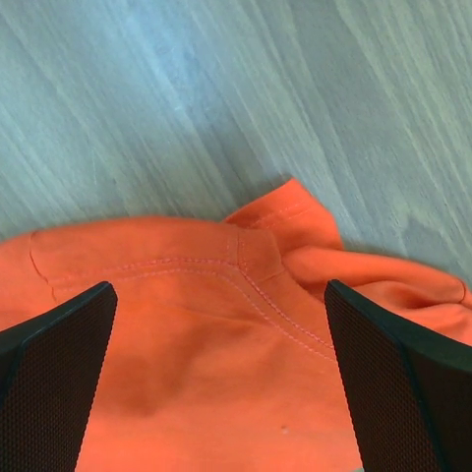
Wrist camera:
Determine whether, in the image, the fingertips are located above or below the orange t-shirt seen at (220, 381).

above

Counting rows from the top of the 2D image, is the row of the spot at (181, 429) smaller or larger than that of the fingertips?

larger

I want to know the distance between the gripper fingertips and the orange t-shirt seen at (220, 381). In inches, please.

approximately 3.9 inches

